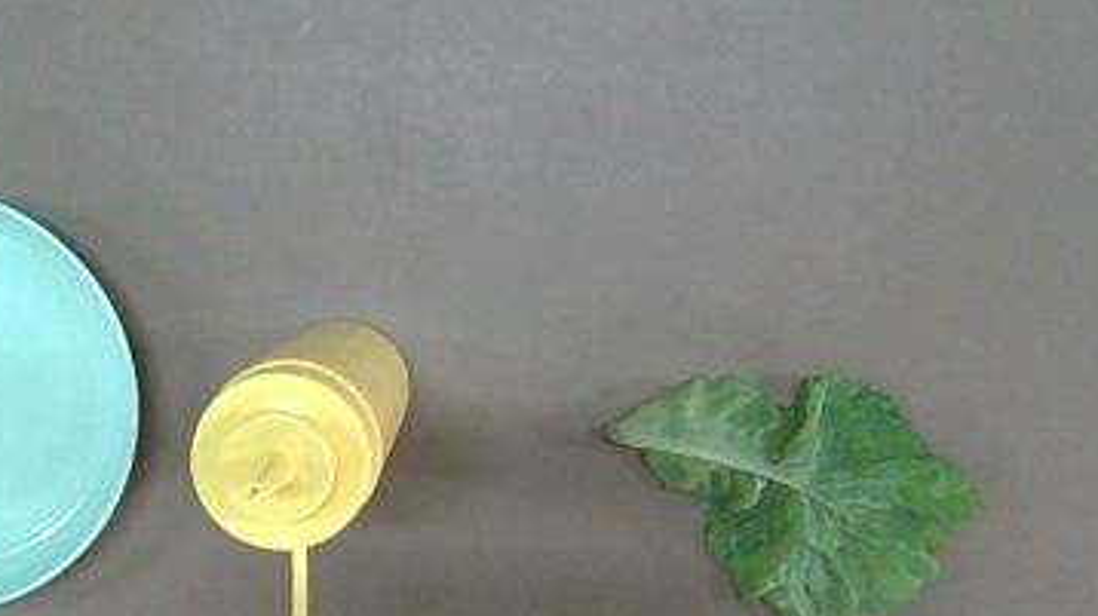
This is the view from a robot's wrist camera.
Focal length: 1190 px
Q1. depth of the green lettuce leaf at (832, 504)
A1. 54.9 centimetres

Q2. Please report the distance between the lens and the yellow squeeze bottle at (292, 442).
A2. 39.3 centimetres

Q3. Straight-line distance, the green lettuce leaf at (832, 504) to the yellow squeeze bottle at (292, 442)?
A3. 27.5 centimetres

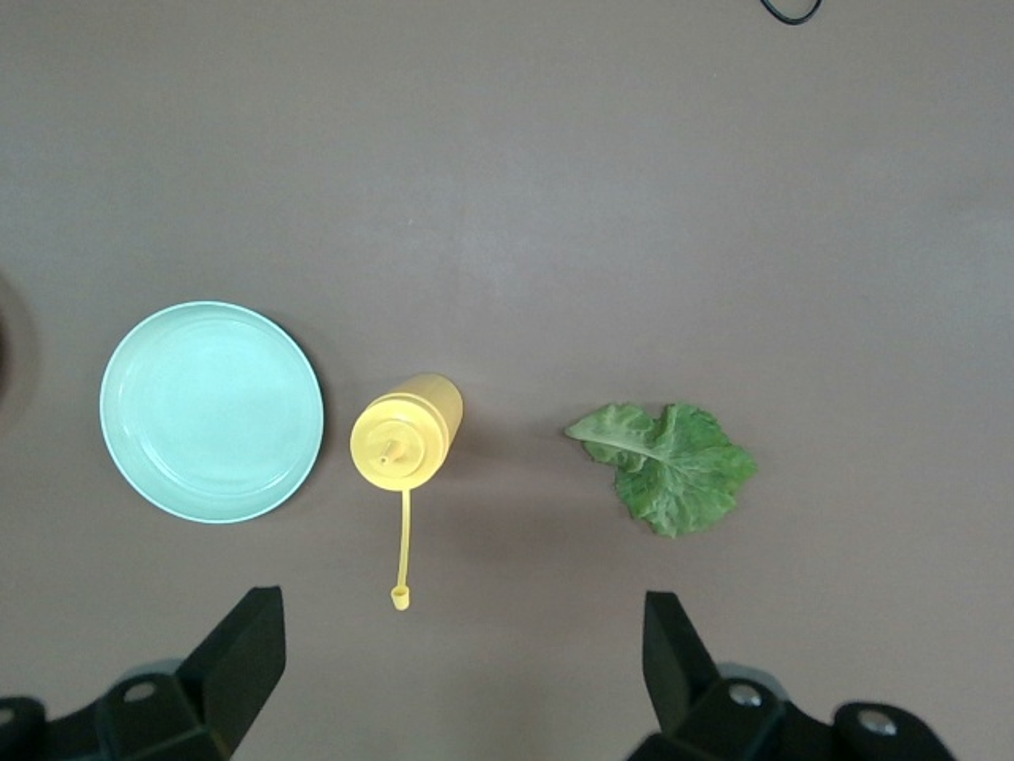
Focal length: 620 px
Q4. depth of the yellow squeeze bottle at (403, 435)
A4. 39.6 centimetres

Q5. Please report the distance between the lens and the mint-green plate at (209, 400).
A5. 55.5 centimetres

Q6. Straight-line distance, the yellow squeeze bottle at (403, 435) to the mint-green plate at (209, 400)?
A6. 26.0 centimetres

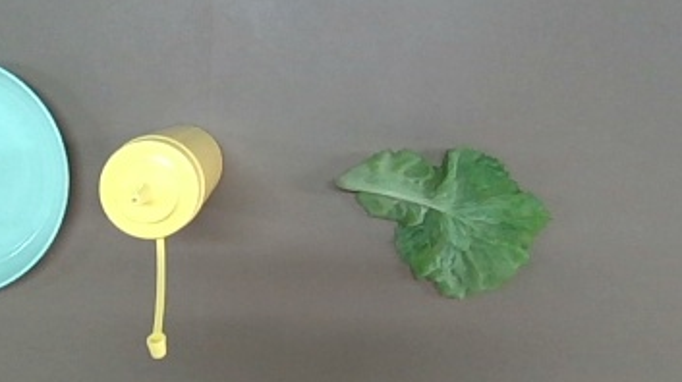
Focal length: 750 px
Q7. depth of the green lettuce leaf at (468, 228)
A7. 60.8 centimetres

